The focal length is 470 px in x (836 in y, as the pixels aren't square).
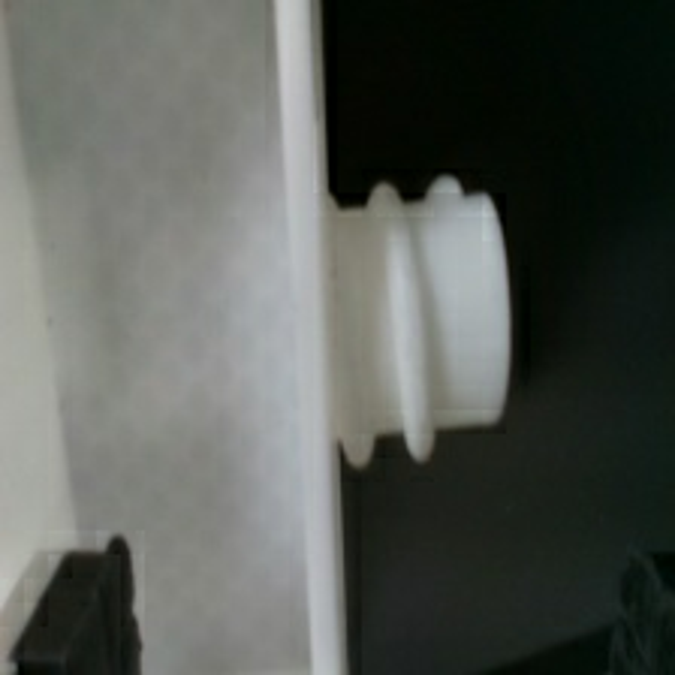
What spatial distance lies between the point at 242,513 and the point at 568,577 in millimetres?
80

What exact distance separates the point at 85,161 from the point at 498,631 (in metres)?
0.114

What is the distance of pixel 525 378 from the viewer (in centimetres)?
10.9

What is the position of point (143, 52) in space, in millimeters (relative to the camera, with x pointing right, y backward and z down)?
(-40, -96, -32)

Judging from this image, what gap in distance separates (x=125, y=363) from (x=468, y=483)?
81 mm

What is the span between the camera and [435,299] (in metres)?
0.068

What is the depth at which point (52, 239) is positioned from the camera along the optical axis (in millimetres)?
102

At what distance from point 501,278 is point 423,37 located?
0.134 feet

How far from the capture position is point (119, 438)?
0.110m

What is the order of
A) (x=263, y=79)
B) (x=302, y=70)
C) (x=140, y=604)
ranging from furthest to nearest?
(x=140, y=604)
(x=263, y=79)
(x=302, y=70)

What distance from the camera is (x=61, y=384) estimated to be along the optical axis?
0.352 feet

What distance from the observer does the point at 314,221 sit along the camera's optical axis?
5.9cm

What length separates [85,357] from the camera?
10.6cm

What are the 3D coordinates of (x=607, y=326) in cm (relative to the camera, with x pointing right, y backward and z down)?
(6.0, -10.8, -0.1)

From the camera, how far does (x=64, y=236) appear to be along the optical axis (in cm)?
10.2

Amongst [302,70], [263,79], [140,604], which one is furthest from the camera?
[140,604]

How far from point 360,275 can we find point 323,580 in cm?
2.5

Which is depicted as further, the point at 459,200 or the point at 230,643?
the point at 230,643

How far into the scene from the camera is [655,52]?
0.098 meters

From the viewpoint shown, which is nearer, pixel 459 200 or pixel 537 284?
pixel 459 200

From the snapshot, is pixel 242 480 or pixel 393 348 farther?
pixel 242 480

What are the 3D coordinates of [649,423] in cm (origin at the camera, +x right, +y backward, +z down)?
(7.2, -11.2, 1.2)

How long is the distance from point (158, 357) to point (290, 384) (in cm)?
3.0
